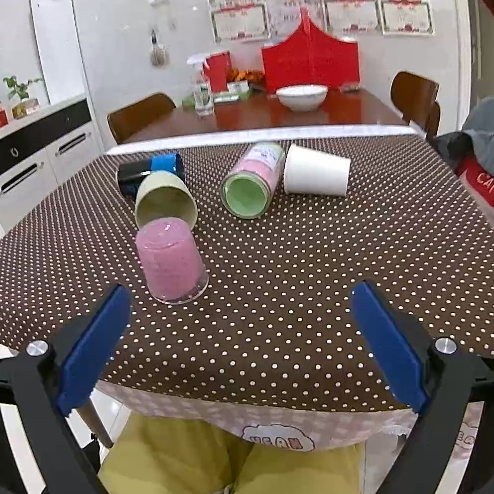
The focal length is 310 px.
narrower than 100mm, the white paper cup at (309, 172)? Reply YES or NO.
YES.
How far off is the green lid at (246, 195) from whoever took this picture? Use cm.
40.6cm.
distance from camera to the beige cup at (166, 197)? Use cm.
42.0cm.
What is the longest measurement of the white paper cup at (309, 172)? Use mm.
88mm.
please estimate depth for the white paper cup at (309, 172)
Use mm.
410mm.
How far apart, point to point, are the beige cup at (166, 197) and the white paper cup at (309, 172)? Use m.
0.202m.
